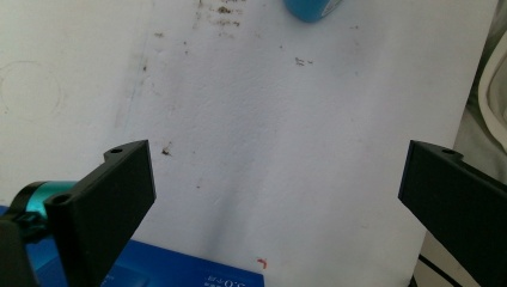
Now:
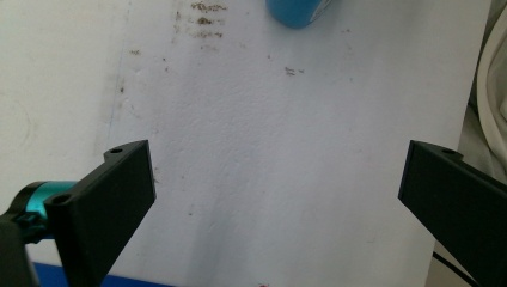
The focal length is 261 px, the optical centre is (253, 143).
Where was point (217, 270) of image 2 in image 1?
[219, 241]
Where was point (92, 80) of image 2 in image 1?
[118, 58]
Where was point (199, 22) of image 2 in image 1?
[219, 10]
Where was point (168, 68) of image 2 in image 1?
[187, 51]
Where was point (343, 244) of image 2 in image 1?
[338, 227]
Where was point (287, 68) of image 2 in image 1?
[297, 59]
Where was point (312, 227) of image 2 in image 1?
[310, 209]
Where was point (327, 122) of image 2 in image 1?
[331, 111]
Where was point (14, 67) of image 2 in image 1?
[51, 41]
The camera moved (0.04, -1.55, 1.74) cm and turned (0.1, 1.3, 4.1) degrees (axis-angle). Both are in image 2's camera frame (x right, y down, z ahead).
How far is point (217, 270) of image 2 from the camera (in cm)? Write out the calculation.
Match in image 1: (219, 241)
Lens distortion: small
Without the rotation = (219, 241) rotated by (-0.1, -1.3, -4.1) degrees = (220, 244)
Disparity in y = 244 − 270 = -26 px
Pixels from centre = 244 − 143 = 101 px
Depth = (focal length × move down − pixels from centre × move ahead) / disparity = (261 × (-1.55) − 101 × 1.74) / (-26) = (-404.55 − 175.74) / (-26) = -580.29 / (-26) = 22.3 cm
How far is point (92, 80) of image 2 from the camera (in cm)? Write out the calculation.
Match in image 1: (118, 58)
Lens distortion: small
Without the rotation = (118, 58) rotated by (-0.1, -1.3, -4.1) degrees = (105, 68)
Disparity in x = 105 − 92 = 13 px
Pixels from centre = 105 − 253 = -148 px
Depth = (focal length × move right − pixels from centre × move ahead) / disparity = (261 × 0.04 − (-148) × 1.74) / 13 = (10.44 − (-257.52)) / 13 = 267.96 / 13 = 20.6 cm
